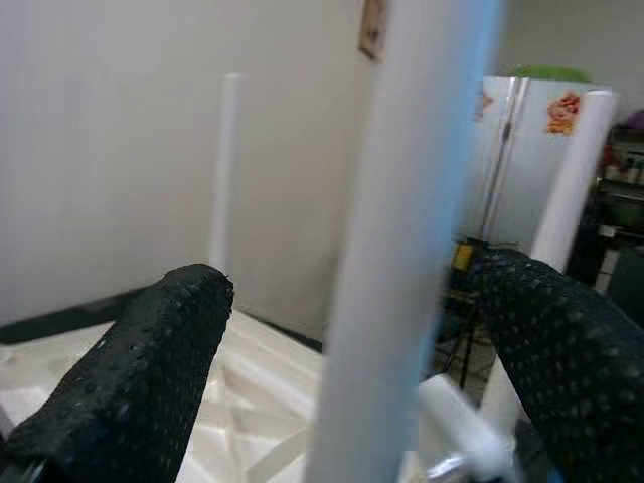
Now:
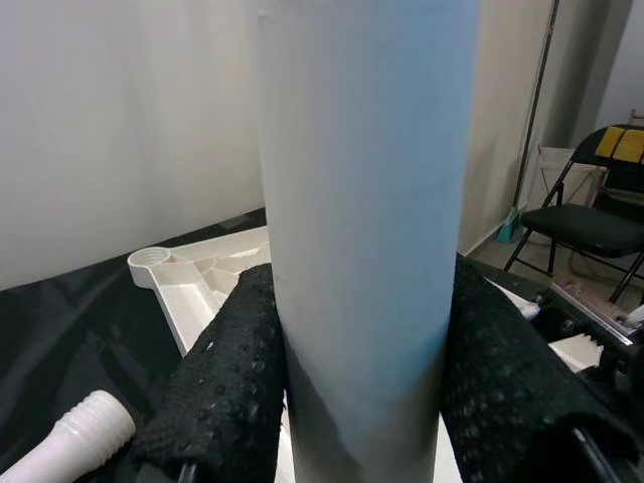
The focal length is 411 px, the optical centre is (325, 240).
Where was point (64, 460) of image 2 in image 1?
out of view
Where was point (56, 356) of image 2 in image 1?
out of view
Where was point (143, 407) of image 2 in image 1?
out of view
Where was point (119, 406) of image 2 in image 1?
out of view
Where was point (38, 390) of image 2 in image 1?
out of view
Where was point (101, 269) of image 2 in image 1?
out of view
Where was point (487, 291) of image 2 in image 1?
on the gripper
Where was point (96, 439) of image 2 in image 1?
out of view
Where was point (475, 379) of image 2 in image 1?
on the gripper
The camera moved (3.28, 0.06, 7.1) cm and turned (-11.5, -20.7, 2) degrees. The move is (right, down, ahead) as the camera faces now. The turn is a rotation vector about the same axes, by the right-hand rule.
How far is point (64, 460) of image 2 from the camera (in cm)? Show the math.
In image 1: out of view, so can't triangulate
Depth by eye ≈ 29.0 cm
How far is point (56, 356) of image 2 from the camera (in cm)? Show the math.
In image 1: out of view, so can't triangulate
Depth by eye ≈ 42.1 cm
